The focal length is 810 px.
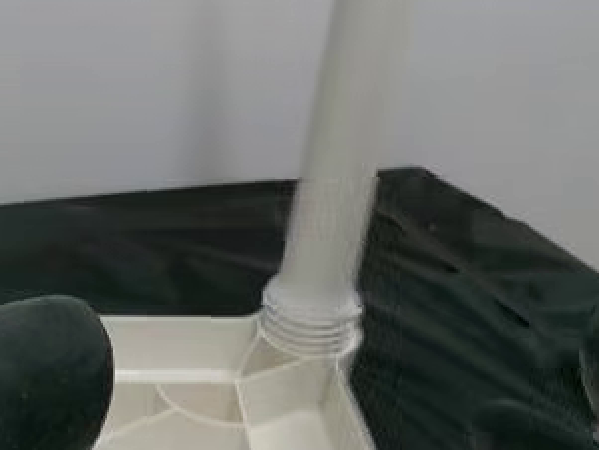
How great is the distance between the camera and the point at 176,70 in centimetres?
54.6

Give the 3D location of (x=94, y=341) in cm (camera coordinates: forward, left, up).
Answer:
(9.1, 2.3, -1.3)

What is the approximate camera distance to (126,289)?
1.504 ft

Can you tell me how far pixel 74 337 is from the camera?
0.289 feet

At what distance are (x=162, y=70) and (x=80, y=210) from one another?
107 millimetres

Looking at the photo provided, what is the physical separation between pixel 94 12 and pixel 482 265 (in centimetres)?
30.4

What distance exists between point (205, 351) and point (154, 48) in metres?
0.245

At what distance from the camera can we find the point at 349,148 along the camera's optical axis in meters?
0.321

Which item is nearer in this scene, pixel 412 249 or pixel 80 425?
pixel 80 425

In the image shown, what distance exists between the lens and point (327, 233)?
1.117ft

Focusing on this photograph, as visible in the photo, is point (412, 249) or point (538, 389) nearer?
point (538, 389)

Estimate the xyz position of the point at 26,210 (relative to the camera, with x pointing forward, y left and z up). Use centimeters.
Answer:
(52.5, 17.7, 0.9)

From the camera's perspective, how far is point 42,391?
7.7 centimetres

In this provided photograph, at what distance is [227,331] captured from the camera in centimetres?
36.3

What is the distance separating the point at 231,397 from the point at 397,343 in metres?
0.138

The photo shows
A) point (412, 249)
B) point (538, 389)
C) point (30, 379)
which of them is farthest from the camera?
point (412, 249)

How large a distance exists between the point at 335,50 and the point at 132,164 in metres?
0.282

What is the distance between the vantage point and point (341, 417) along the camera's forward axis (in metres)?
0.349

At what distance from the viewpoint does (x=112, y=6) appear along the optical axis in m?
0.505

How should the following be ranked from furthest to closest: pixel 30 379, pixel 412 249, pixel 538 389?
pixel 412 249 → pixel 538 389 → pixel 30 379

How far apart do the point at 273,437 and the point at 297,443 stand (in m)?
0.011

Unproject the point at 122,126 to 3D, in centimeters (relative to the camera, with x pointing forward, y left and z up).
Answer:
(54.5, 11.9, 6.6)

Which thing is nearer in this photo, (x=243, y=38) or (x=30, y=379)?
(x=30, y=379)
